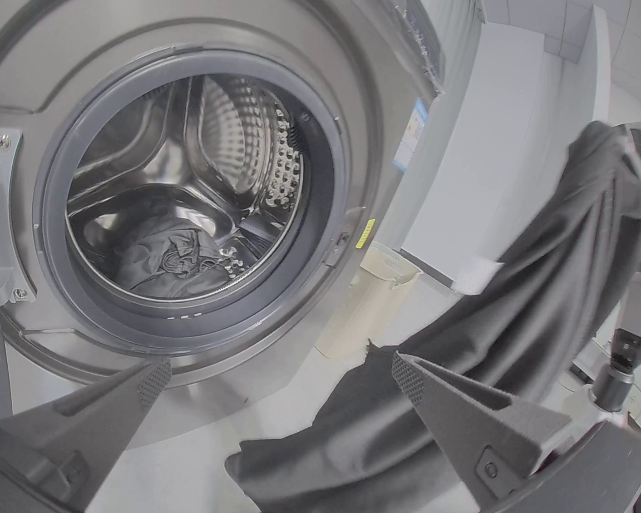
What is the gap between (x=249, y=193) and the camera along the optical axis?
56.7cm

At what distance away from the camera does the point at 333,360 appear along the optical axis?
81.7 cm

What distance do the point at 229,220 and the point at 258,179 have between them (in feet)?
0.42

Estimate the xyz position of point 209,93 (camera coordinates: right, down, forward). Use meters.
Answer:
(-0.208, -0.324, 0.367)

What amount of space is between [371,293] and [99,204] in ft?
2.33

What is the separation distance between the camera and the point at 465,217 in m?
2.15

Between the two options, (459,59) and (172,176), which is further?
(459,59)

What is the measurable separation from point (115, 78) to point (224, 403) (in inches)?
21.02

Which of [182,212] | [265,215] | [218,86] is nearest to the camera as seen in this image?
[218,86]

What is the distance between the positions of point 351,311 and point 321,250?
421 millimetres

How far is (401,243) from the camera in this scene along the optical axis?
8.134ft

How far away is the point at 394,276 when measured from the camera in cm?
101.2

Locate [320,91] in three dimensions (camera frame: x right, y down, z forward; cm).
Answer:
(0.6, -16.7, 20.9)

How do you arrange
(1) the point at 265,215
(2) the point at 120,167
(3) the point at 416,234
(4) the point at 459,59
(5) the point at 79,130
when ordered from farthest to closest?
(3) the point at 416,234
(4) the point at 459,59
(1) the point at 265,215
(2) the point at 120,167
(5) the point at 79,130

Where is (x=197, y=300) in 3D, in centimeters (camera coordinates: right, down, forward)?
(-18.4, 7.0, 32.4)

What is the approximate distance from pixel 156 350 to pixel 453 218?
2543 millimetres

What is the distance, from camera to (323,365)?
2.539 ft

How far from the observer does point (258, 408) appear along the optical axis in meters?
0.53

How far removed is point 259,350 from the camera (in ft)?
1.23

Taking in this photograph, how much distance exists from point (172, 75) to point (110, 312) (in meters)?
0.22

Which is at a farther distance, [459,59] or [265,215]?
[459,59]

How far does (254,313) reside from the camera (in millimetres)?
333

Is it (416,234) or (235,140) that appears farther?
(416,234)
